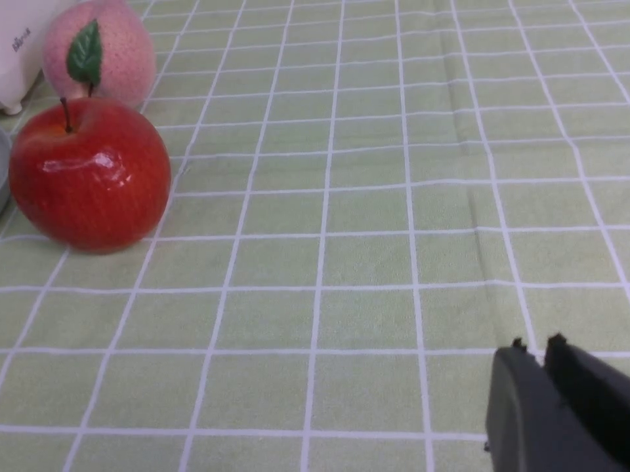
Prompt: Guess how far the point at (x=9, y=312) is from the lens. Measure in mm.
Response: 304 mm.

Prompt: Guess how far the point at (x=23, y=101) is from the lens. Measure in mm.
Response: 472 mm.

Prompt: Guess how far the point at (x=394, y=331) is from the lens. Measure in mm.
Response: 271 mm.

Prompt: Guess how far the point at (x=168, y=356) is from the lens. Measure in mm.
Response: 274 mm.

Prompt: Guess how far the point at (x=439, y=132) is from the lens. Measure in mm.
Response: 384 mm.

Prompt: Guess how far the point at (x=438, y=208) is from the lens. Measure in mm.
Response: 331 mm.

